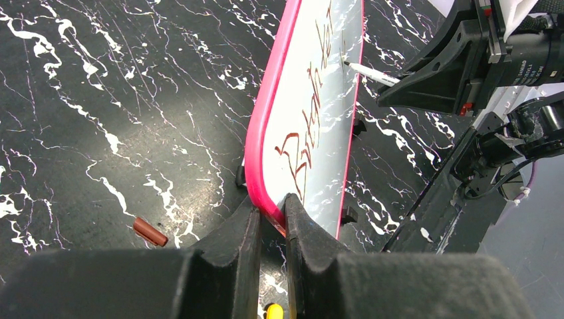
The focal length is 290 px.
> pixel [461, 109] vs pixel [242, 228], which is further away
pixel [461, 109]
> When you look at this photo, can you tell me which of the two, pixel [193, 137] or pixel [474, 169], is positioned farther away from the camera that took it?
pixel [474, 169]
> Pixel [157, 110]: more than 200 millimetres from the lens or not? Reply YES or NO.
YES
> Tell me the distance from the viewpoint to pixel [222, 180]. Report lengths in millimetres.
approx. 372 millimetres
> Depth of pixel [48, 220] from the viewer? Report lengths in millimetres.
approx. 302 millimetres
